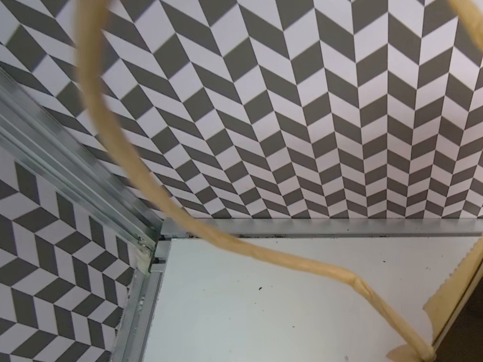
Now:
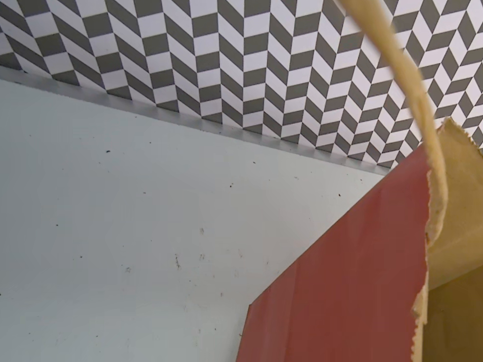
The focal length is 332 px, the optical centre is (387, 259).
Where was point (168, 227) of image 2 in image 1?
[317, 360]
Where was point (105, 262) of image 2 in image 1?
out of view
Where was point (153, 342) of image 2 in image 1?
out of view
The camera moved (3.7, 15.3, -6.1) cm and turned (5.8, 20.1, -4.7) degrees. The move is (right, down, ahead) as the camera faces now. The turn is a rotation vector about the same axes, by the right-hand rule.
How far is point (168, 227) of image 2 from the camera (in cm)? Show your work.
In image 1: (317, 360)
Lens distortion: small, but non-square pixels can throw off triangulation
Depth by eye ≈ 34.8 cm
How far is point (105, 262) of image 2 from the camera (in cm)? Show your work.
In image 1: out of view, so can't triangulate
Depth by eye ≈ 31.1 cm
